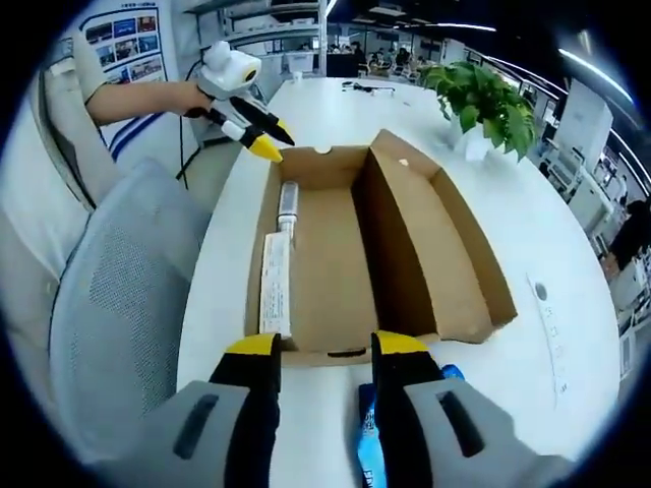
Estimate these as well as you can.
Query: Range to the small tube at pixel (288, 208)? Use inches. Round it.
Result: 12 in
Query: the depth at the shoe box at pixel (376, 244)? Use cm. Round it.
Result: 29 cm
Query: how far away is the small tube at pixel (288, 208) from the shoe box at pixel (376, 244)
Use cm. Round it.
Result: 14 cm
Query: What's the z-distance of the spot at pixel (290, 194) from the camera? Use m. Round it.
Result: 0.33 m
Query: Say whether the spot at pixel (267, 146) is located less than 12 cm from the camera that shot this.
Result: No
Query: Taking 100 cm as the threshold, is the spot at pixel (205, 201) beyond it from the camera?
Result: Yes
